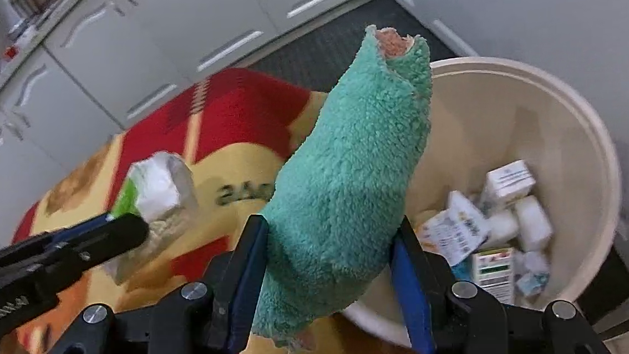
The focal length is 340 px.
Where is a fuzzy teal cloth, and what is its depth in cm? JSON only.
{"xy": [358, 167], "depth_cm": 10.1}
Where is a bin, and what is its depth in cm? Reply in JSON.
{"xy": [589, 133], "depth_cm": 21.5}
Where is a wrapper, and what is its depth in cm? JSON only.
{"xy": [158, 193], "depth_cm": 16.2}
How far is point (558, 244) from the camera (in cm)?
31.9
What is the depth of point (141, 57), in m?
1.315
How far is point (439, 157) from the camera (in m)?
0.402
